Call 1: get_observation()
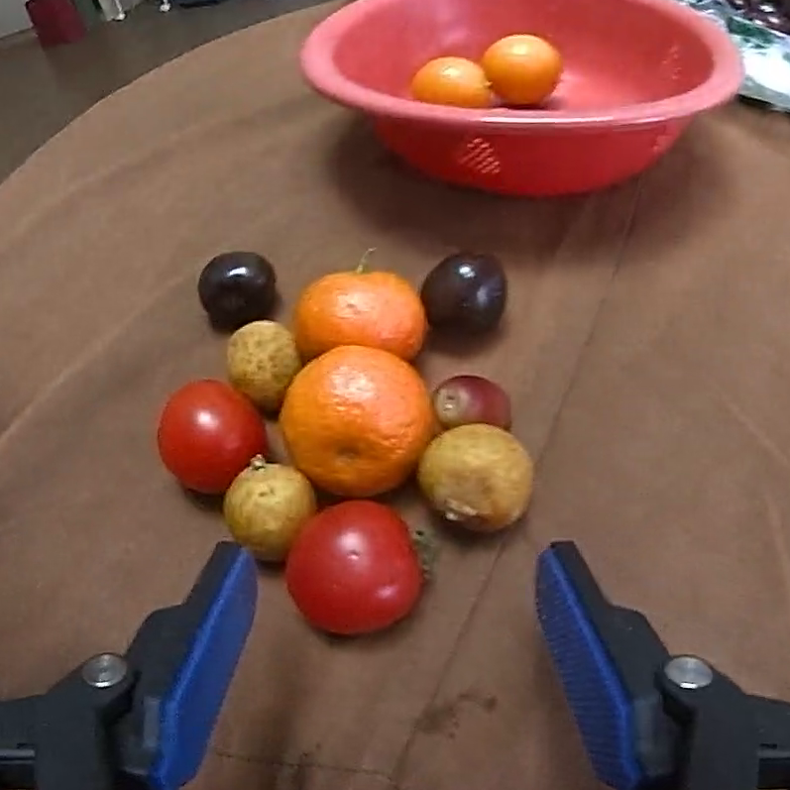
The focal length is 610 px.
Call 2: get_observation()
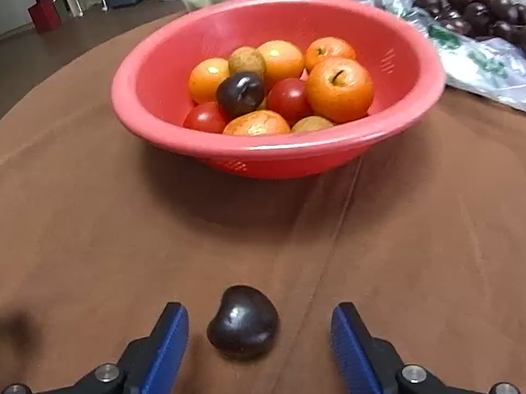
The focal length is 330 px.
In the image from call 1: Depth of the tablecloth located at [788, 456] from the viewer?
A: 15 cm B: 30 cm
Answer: A: 15 cm
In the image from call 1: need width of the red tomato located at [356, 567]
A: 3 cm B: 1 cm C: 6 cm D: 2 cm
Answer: A: 3 cm
